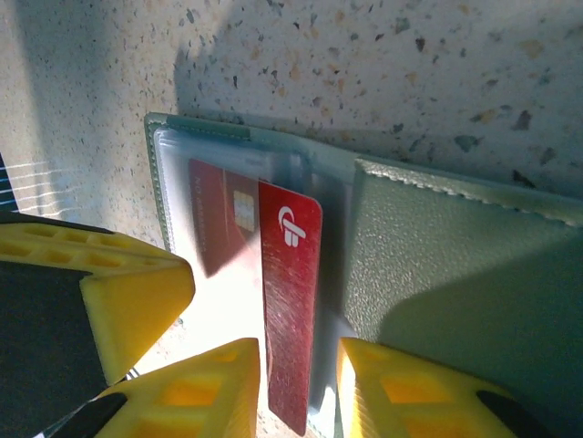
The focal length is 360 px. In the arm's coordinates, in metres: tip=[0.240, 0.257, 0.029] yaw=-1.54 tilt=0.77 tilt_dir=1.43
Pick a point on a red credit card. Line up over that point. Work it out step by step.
Red credit card: pixel (290, 216)
Where the gripper would land: (315, 342)
Offset right in the picture ≈ -0.007 m
Offset up in the picture ≈ 0.035 m
Picture right, in the arm's axes = (cos(yaw), sin(yaw)) = (cos(-1.54), sin(-1.54)) = (0.031, -1.000)
Picture up, in the arm's axes = (-sin(yaw), cos(yaw)) = (1.000, 0.031)
Move = offset right × picture right + offset up × picture up = -0.007 × (0.031, -1.000) + 0.035 × (1.000, 0.031) = (0.035, 0.008) m
New position = tip + move = (0.240, 0.257) + (0.035, 0.008) = (0.275, 0.265) m
Length of the move = √(0.035² + 0.008²) = 0.036 m
Lined up before the move (within 0.02 m)? 0.036 ≥ 0.02, so no
